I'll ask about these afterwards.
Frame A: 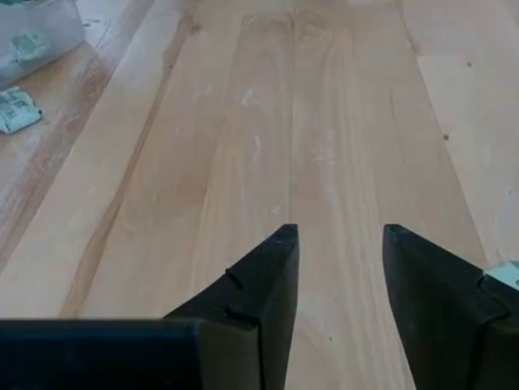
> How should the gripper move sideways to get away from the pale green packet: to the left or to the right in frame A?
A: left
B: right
B
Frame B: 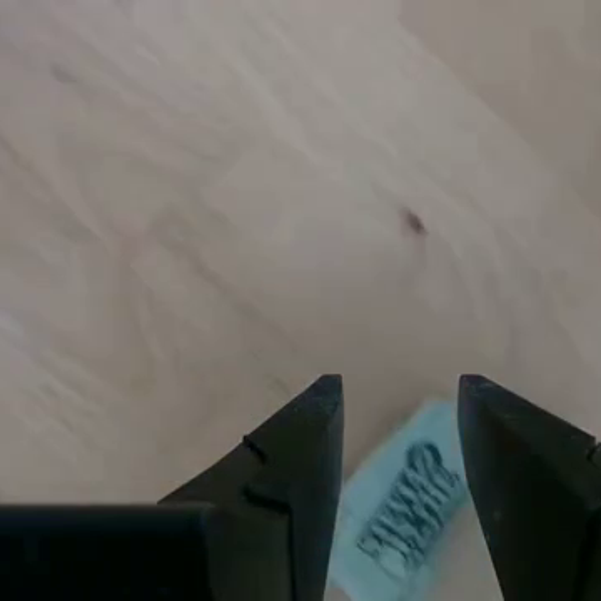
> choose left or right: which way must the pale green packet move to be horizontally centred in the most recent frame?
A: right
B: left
B
